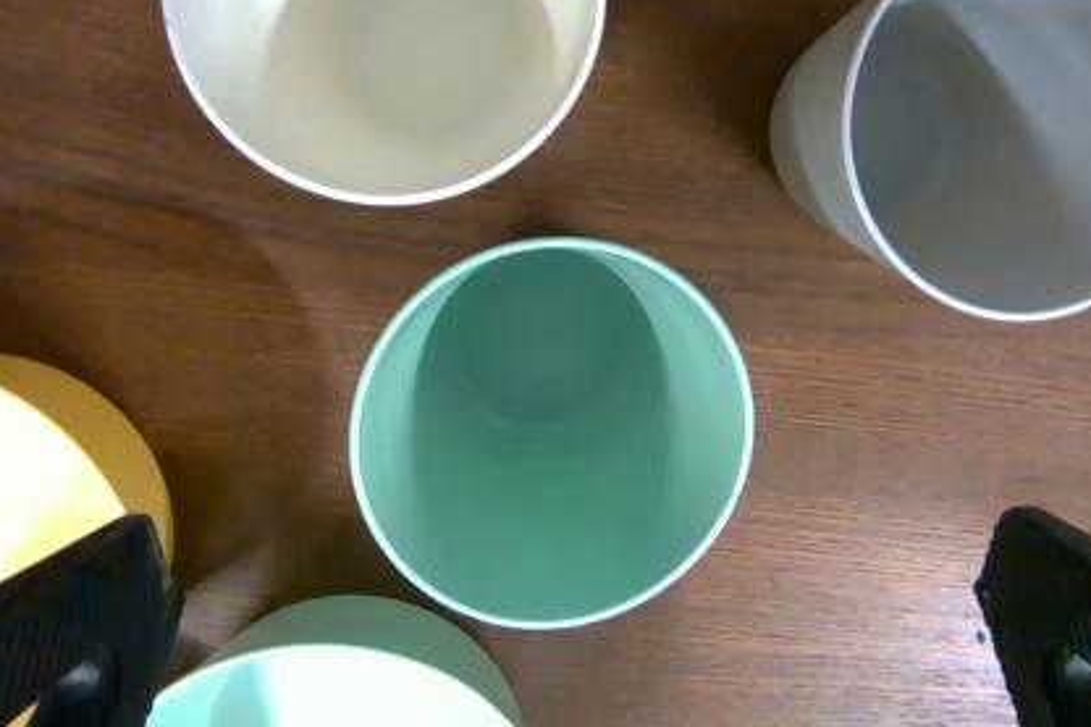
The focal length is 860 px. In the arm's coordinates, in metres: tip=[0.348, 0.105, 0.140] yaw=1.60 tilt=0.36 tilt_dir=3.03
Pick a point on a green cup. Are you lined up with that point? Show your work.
Green cup: pixel (552, 413)
Where the gripper would land: (556, 326)
Offset right in the image ≈ -0.001 m
Offset up in the image ≈ -0.025 m
Image right, in the arm's axes = (cos(yaw), sin(yaw)) = (cos(1.60), sin(1.60)) = (-0.029, 1.000)
Image up, in the arm's axes = (-sin(yaw), cos(yaw)) = (-1.000, -0.029)
Move = offset right × image right + offset up × image up = -0.001 × (-0.029, 1.000) + (-0.025) × (-1.000, -0.029) = (0.025, 0.000) m
Target = tip + move = (0.348, 0.105) + (0.025, 0.000) = (0.373, 0.105) m
Distance to move = √(0.025² + 0.000²) = 0.025 m
Lined up (within 0.02 m)? 0.025 ≥ 0.02, so no
